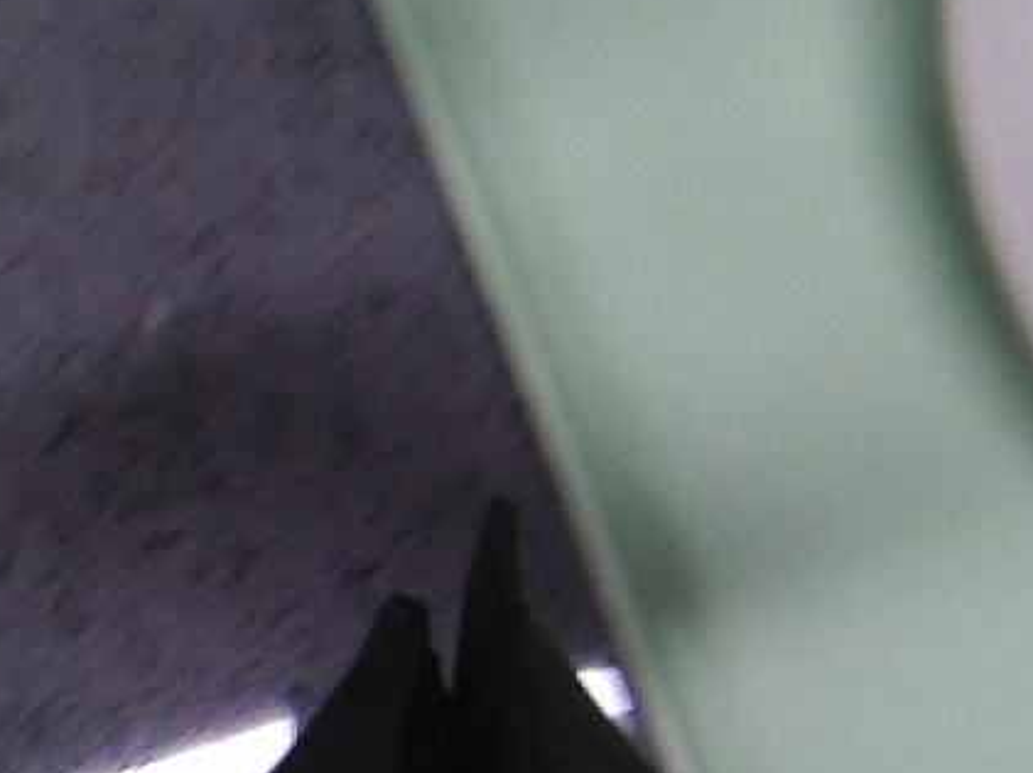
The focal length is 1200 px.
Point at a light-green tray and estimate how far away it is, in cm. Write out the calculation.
Pixel: (943, 680)
Opposite edges: (572, 514), (1017, 339)
Apparent size = √((1017 − 572)² + (514 − 339)²) = 478 px
Actual size ≈ 8.2 cm
Depth = focal length × actual size / apparent size = 1200 × 8.2 / 478 = 20.6 cm
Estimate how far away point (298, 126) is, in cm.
20.3
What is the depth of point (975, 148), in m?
0.206
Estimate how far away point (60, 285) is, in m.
0.200
